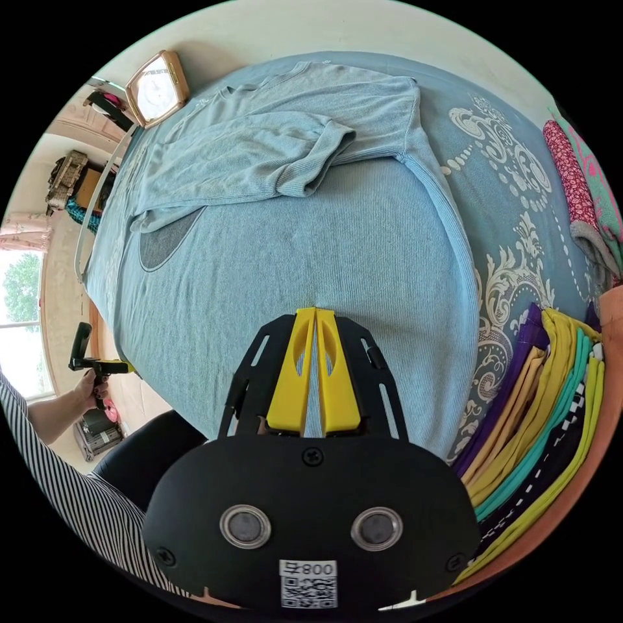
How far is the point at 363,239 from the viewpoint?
0.195 m

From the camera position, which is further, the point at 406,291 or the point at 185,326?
the point at 185,326

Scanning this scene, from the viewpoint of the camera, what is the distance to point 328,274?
206 millimetres

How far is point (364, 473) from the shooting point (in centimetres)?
4.1

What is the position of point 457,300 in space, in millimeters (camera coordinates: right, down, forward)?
(166, -20, 171)

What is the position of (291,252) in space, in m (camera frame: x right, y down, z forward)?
(-0.028, -0.080, 0.216)

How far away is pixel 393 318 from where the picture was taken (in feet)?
0.627

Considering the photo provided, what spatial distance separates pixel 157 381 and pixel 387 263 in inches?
18.88

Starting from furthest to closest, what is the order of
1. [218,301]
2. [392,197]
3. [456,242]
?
1. [218,301]
2. [392,197]
3. [456,242]

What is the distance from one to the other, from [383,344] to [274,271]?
15.8 centimetres

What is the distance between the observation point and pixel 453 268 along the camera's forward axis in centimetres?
17.2

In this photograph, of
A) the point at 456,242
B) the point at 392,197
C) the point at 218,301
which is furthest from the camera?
the point at 218,301

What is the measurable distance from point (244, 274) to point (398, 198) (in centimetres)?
22.2

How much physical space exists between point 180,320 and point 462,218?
0.457 metres

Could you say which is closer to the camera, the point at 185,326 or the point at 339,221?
the point at 339,221

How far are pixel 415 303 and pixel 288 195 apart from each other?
7.89 inches

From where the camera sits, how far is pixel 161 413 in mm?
311

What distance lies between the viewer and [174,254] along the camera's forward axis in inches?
10.75

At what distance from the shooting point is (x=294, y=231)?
0.705 feet

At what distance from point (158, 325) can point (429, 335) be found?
1.494 feet

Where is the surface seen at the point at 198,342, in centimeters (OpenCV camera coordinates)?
(-18.4, 4.0, 25.6)

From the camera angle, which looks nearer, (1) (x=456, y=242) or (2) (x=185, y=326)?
(1) (x=456, y=242)

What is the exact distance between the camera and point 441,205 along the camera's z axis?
0.152 metres
